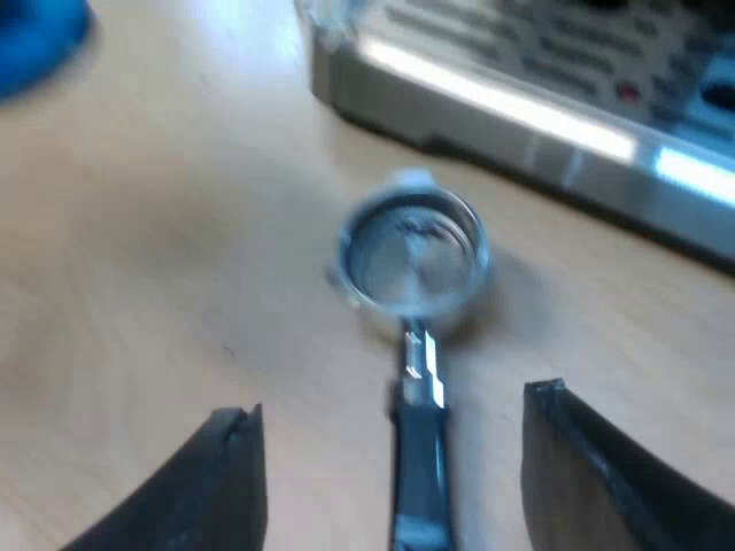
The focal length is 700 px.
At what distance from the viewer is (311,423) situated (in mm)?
305

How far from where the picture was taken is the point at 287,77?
1.382 feet

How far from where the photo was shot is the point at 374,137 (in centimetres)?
38.7

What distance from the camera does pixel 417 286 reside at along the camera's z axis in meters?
0.28

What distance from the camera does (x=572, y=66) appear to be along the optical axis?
0.32 metres

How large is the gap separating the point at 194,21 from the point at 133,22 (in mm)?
43

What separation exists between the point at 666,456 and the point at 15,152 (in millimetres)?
383

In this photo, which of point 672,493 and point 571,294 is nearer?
point 672,493

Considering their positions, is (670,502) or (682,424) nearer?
(670,502)

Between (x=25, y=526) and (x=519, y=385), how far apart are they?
21.7cm

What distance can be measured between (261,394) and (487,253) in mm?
123

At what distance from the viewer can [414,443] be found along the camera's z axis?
26.0 centimetres

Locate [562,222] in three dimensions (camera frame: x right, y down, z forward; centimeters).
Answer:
(9.0, -3.2, 34.3)

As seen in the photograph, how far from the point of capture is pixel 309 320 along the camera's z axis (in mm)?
332

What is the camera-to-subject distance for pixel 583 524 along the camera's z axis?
0.09 meters

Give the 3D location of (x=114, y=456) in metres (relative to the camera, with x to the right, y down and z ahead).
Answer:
(-0.115, 0.073, 0.308)

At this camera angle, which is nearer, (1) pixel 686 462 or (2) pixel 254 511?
(2) pixel 254 511
